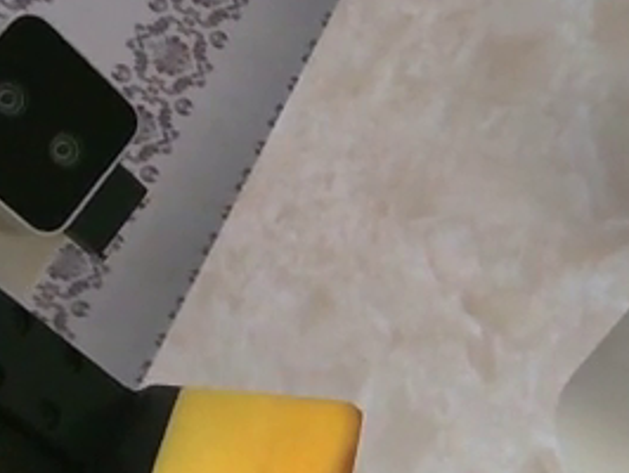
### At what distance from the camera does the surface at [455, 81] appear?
528 mm

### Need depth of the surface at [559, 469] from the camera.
370 mm

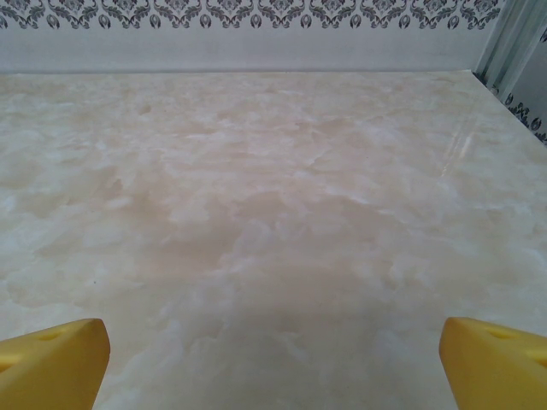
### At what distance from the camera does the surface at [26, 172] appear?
266 mm

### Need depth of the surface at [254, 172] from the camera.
270 mm

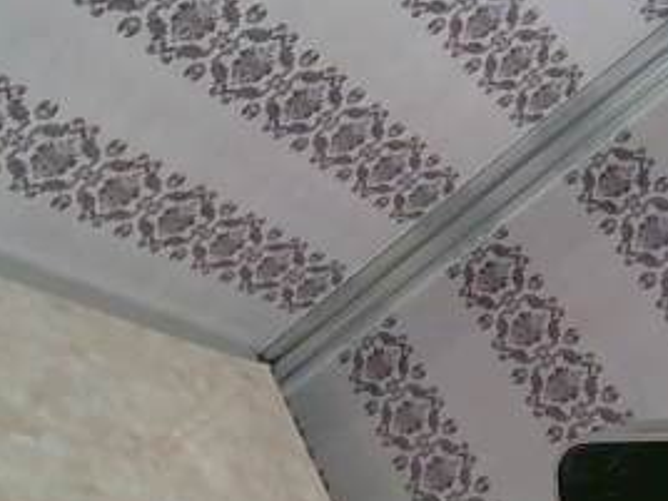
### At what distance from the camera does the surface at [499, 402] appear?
826 mm

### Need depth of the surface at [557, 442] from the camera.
786 mm

